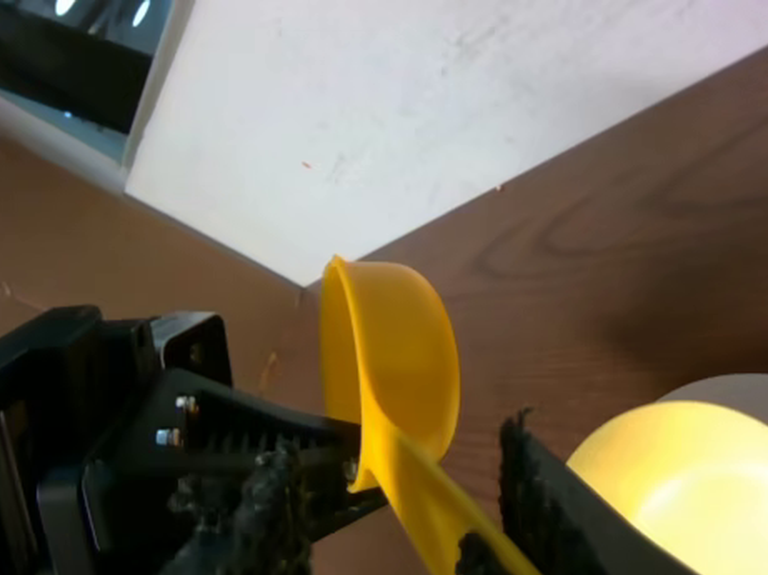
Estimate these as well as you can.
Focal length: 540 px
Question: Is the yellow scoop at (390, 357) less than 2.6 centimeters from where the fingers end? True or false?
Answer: False

